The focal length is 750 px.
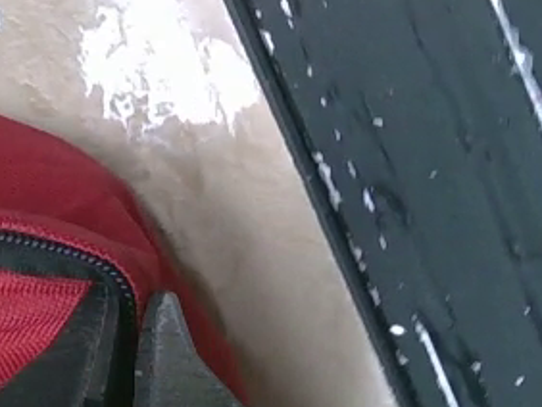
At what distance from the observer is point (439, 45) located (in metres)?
0.212

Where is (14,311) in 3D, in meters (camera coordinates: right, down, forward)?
(-0.061, 0.026, 0.172)

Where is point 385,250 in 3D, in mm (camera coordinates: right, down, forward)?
(33, 14, 227)

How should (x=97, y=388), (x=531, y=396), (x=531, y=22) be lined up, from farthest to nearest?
(x=531, y=396) → (x=531, y=22) → (x=97, y=388)

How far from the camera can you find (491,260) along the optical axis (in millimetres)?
222

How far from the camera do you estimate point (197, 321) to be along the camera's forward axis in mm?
234

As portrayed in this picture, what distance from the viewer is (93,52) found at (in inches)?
9.04

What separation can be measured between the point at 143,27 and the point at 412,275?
110 mm

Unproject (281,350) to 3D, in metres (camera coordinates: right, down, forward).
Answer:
(0.003, 0.046, 0.240)

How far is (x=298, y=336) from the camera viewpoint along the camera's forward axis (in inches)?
9.37

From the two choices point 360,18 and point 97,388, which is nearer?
point 97,388

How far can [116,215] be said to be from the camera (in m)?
0.213

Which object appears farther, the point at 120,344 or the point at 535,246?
the point at 535,246

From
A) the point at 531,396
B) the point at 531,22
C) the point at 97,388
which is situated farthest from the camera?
the point at 531,396

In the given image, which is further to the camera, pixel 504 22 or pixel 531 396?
pixel 531 396

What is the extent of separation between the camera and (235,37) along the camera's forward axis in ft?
0.733

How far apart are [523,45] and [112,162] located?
0.407ft

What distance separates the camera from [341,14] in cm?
21.5

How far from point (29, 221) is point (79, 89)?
2.98 inches

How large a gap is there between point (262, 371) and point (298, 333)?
0.058 ft

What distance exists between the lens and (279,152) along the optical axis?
0.748ft

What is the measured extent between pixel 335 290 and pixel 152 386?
144 mm

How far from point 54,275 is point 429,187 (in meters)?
0.110
